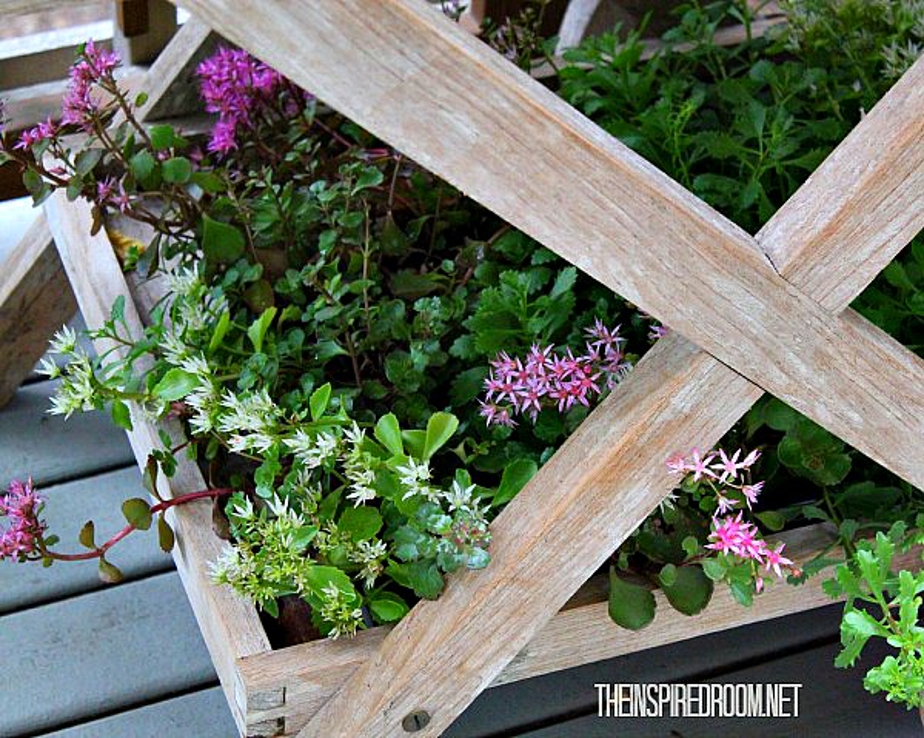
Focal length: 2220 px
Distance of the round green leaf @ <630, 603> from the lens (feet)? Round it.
4 feet
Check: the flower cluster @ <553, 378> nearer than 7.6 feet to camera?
Yes
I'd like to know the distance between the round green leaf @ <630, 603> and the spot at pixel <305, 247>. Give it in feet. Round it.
1 foot
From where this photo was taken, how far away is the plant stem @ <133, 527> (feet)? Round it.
4 feet
